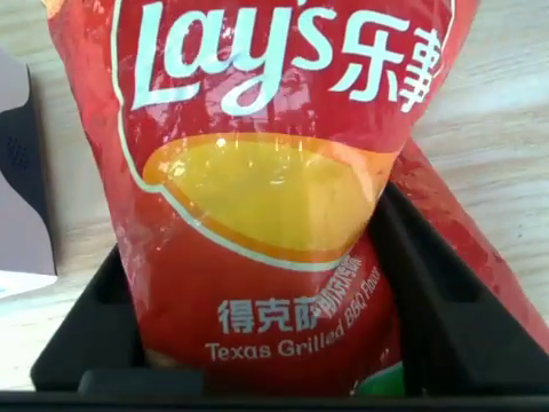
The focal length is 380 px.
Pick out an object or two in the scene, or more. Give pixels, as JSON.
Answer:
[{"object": "chips bag", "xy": [259, 149]}]

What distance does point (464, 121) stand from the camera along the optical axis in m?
0.164

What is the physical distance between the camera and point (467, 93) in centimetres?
16.5

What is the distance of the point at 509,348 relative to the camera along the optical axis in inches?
2.73

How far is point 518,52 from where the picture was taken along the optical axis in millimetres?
166

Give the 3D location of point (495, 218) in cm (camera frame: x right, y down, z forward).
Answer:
(9.2, 0.5, 16.1)

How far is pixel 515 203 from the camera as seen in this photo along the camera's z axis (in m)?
0.162

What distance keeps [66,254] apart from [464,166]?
0.176m

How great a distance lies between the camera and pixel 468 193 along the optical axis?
0.162 meters

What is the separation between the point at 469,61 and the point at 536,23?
0.032 m

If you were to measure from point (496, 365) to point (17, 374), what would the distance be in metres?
0.183

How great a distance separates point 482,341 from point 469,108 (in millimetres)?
124

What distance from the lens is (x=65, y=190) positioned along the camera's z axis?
0.161 metres

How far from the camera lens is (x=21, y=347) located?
156 millimetres

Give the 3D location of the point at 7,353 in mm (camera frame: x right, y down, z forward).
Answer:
(-119, 66, 156)
